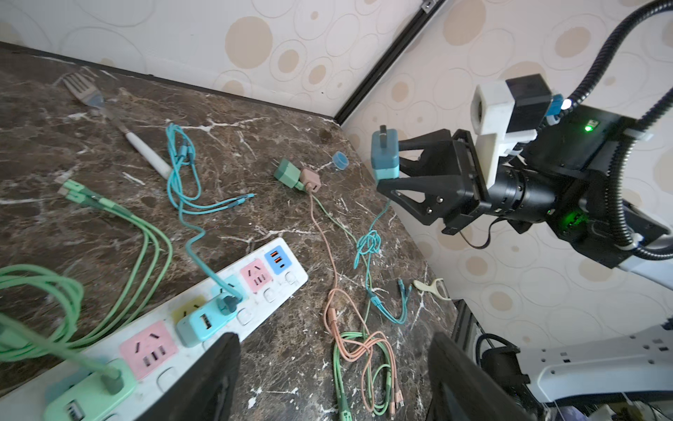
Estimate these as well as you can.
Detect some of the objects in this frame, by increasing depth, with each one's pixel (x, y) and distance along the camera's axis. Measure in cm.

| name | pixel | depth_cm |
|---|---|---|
| green power adapter | [89, 399] | 14.8 |
| white power strip | [197, 350] | 23.4 |
| fork with white handle | [83, 89] | 30.7 |
| green charging cable | [344, 409] | 31.6 |
| green power adapter | [286, 173] | 46.9 |
| blue bottle cap | [341, 161] | 66.2 |

